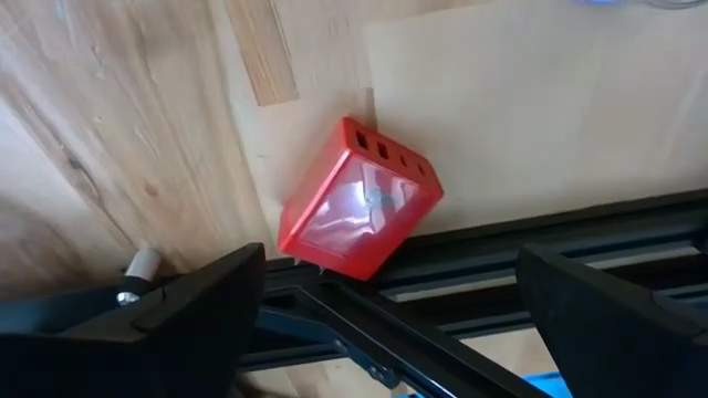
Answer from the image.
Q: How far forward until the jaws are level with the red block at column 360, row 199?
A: 3.0 cm.
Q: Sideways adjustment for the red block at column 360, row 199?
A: 0.9 cm to the left.
